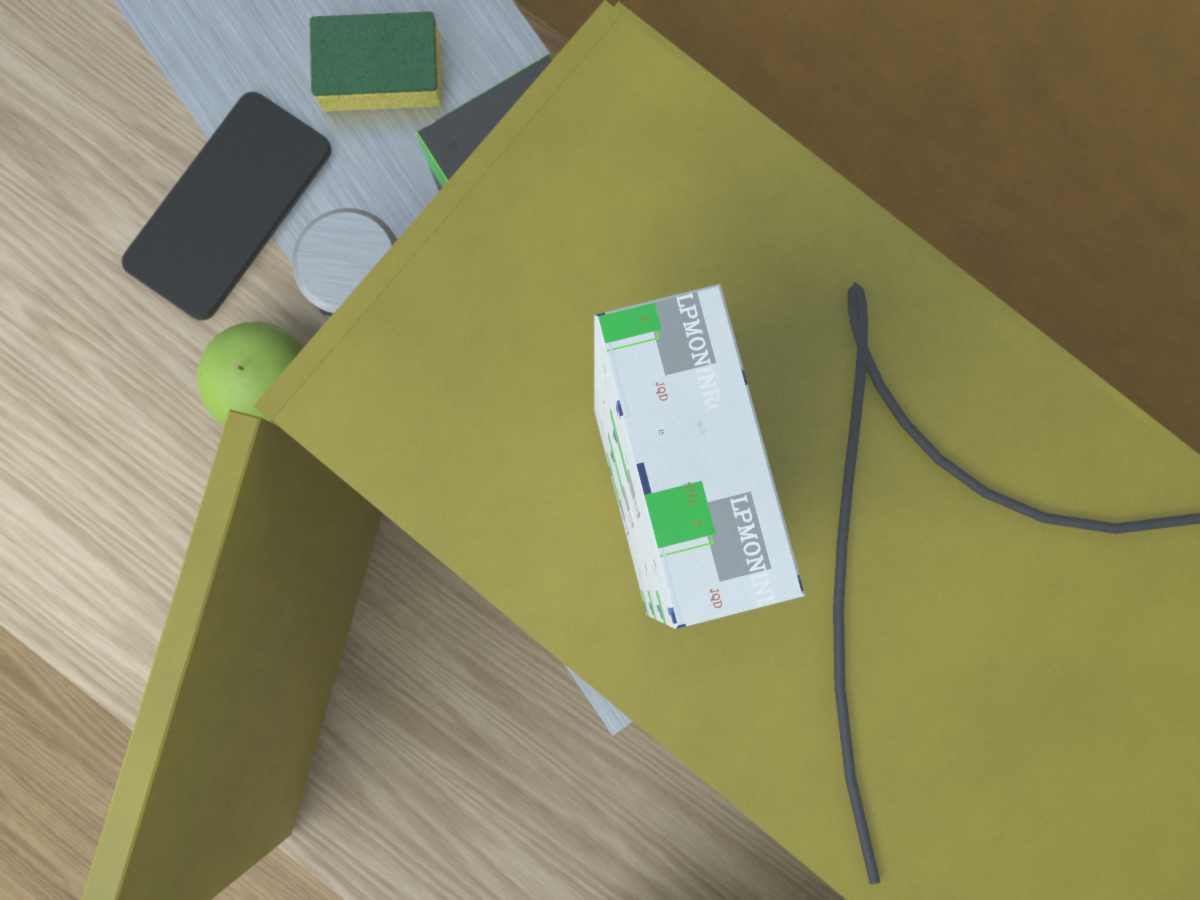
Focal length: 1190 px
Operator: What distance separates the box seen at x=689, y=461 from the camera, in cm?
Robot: approximately 32.1 centimeters
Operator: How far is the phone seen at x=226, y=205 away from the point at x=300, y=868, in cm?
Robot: approximately 107.4 centimeters
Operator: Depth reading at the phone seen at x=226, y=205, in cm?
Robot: approximately 83.7 centimeters
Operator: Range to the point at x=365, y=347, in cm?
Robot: approximately 50.4 centimeters
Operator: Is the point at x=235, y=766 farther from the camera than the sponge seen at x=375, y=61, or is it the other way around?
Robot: the sponge seen at x=375, y=61
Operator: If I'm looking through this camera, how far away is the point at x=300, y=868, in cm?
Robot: approximately 160.6 centimeters
